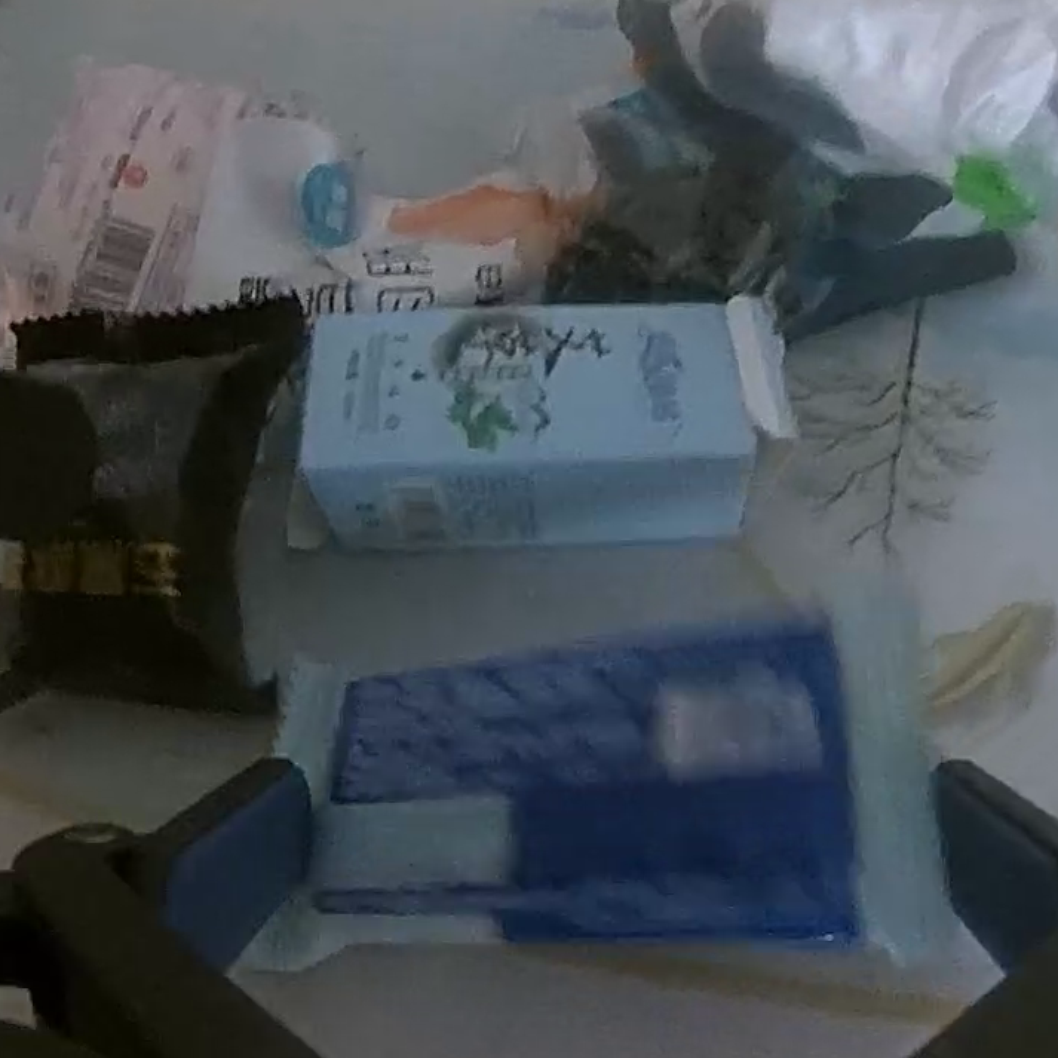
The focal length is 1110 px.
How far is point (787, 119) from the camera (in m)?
0.175
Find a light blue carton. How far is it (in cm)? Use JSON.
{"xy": [450, 425], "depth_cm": 16.7}
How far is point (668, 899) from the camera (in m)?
0.122
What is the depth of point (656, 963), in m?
0.150
